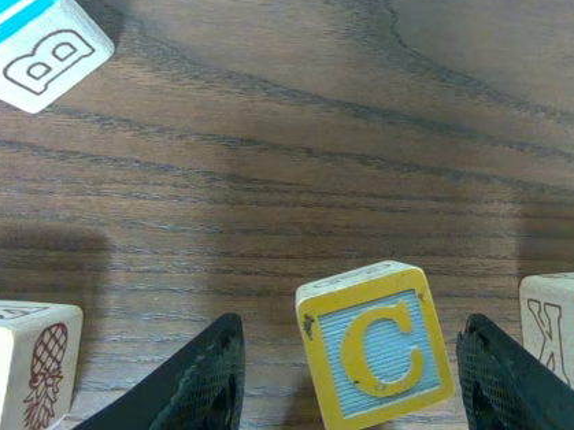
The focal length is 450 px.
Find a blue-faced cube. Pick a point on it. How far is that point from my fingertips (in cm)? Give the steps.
Where the fingertips would meet: pixel (344, 341), depth ≈ 9.5 cm
Blue-faced cube: pixel (374, 343), depth ≈ 9.5 cm
Forward = object depth - fingertip depth = 9.5 - 9.5 = 0.0 cm
Right of the fingertips ≈ 0.7 cm
Down from the fingertips ≈ 0.0 cm
Total distance = √(forward² + right² + down²) = √(0.0² + 0.7² + 0.0²) = 0.7 cm
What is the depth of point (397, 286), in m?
0.097
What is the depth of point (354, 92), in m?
0.134
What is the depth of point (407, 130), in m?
0.135
